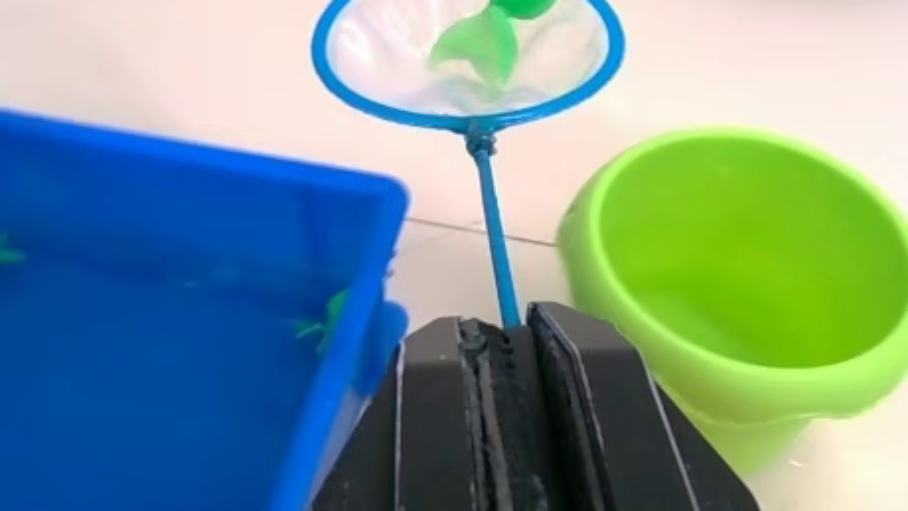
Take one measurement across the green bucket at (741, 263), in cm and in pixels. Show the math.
Actual size ≈ 11.1 cm
Opposite edges: (630, 148), (877, 403)
Size in the image = sqrt((877 - 630)^2 + (403 - 148)^2) = 355 px
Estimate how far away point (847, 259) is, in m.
0.27
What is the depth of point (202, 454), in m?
0.29
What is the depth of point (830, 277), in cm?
27.9
